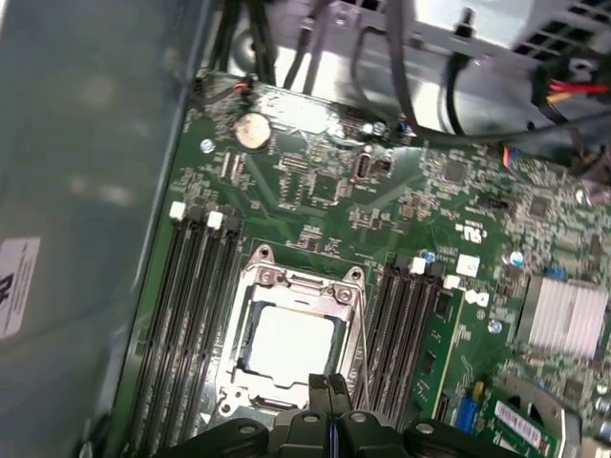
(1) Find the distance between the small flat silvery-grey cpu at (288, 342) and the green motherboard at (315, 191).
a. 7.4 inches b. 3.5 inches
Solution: b
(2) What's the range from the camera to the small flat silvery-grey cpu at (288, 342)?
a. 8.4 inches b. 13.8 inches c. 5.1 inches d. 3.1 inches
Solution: a
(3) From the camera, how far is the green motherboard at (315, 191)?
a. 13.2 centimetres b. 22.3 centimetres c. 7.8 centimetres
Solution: b
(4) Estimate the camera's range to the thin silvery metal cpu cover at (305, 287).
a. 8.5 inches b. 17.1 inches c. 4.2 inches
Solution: a
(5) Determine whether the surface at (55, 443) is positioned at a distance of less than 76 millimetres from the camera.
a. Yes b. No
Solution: b
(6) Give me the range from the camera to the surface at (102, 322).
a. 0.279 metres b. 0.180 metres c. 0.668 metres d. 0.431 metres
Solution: b
